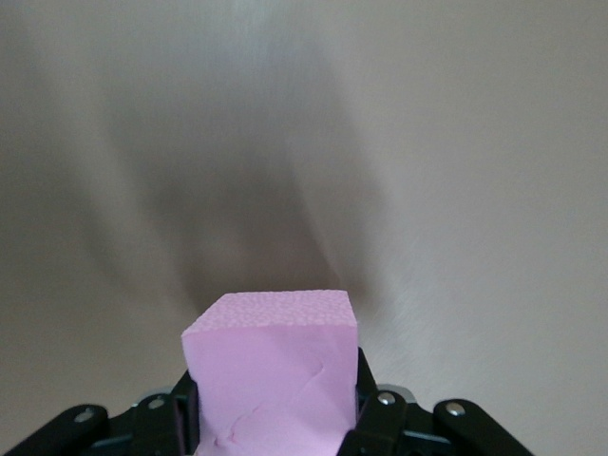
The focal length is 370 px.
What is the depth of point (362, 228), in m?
0.195
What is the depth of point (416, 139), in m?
0.193
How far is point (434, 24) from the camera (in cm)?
19.2
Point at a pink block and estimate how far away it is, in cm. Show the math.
Location: (271, 356)
Opposite edges: (190, 373), (356, 373)
Span in pixels = 356 − 190 = 166 px
Physical span ≈ 5.7 cm
Distance from the camera = focal length × physical span ÷ span in pixels = 370 × 5.7 ÷ 166 = 12.7 cm
